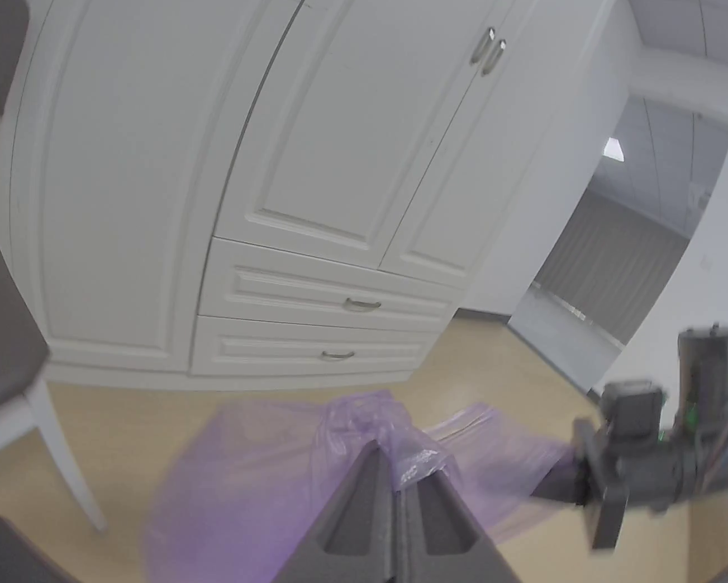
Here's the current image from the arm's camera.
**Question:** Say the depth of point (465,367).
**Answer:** Its depth is about 1448 millimetres.

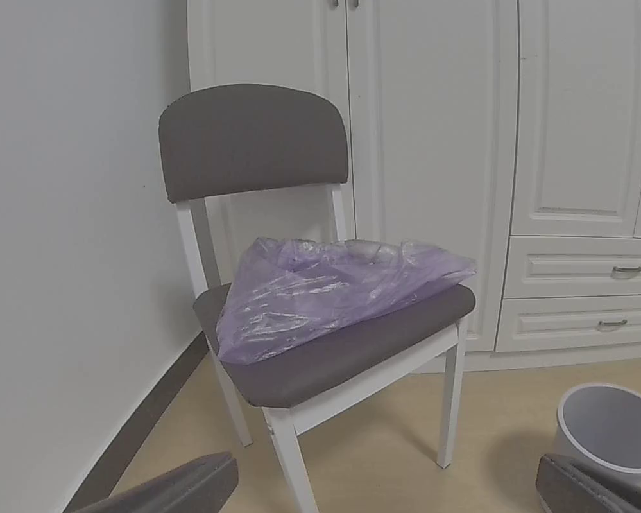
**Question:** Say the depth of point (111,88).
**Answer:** Its depth is about 802 millimetres.

